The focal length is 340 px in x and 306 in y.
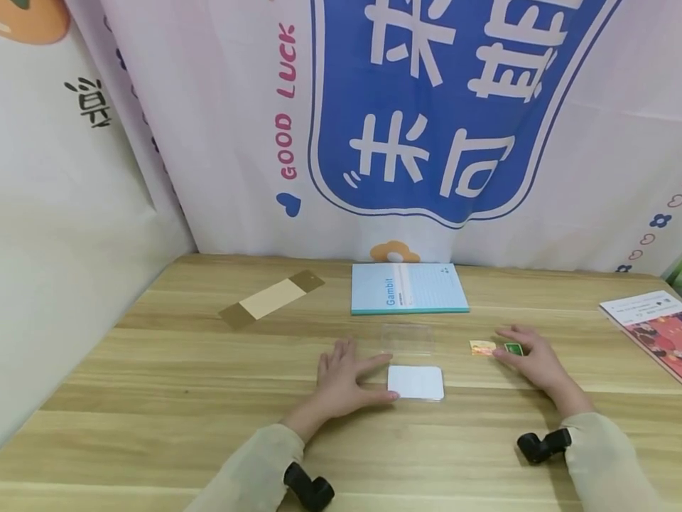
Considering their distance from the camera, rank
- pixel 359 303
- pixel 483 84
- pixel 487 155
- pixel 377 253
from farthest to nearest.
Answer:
pixel 377 253 → pixel 359 303 → pixel 487 155 → pixel 483 84

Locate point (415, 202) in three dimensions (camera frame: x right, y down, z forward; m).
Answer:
(0.132, -0.107, 0.599)

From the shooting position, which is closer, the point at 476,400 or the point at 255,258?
the point at 476,400

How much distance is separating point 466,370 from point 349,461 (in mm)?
209

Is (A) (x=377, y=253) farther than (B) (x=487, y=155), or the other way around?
(A) (x=377, y=253)

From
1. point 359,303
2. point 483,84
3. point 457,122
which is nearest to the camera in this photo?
point 483,84

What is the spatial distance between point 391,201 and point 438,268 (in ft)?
0.61

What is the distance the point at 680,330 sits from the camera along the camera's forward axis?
0.50 meters

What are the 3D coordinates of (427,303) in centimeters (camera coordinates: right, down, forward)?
(15.3, 9.4, 59.5)

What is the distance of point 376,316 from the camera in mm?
577

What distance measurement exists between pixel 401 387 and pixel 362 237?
31.8 centimetres

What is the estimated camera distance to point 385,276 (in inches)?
25.87

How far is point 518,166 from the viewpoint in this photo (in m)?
0.54

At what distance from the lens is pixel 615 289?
0.60 m

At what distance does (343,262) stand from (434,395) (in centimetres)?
33.7

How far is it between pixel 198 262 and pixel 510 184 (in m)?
0.61

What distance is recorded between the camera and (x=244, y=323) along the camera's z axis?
586 millimetres

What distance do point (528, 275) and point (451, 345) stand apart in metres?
0.27

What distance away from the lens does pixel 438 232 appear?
0.63 metres

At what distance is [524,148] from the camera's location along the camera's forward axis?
1.716ft

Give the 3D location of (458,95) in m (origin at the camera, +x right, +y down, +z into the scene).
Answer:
(0.156, -0.239, 0.439)

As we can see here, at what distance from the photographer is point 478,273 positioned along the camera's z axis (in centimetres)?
65.6

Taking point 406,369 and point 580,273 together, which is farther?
point 580,273
